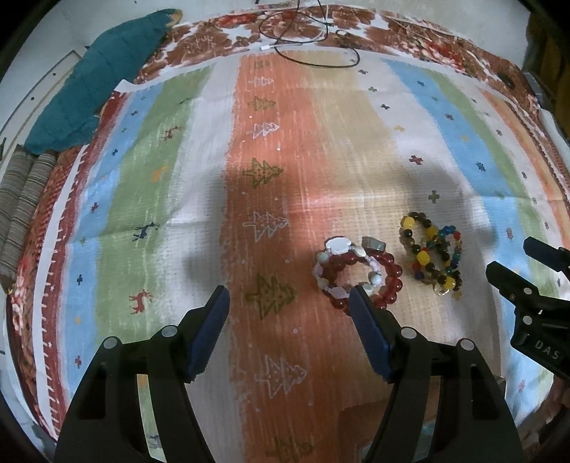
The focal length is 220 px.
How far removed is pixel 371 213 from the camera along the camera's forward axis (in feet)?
0.686

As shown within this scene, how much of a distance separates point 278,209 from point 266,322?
4.17 inches

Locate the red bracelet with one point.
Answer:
(386, 281)

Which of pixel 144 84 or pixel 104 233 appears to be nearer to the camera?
pixel 104 233

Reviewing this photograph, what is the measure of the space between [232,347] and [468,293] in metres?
0.243

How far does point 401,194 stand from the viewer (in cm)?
21.5

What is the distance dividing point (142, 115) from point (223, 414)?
18.69 inches

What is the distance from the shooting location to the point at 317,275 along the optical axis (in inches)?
7.26

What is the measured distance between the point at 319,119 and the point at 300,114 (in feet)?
0.091

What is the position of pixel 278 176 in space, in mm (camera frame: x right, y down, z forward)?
(-11, -63, 227)

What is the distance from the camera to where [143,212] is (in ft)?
0.718

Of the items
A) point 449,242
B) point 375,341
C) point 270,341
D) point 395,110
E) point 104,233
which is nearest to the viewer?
point 375,341

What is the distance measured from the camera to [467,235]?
19.2 centimetres

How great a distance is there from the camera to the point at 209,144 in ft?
0.823

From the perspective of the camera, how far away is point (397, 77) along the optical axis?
1.039 ft

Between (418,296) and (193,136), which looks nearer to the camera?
(418,296)

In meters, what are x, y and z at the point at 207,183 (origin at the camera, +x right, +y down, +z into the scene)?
(-0.089, -0.057, 0.227)

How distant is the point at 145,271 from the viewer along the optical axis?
0.628 feet
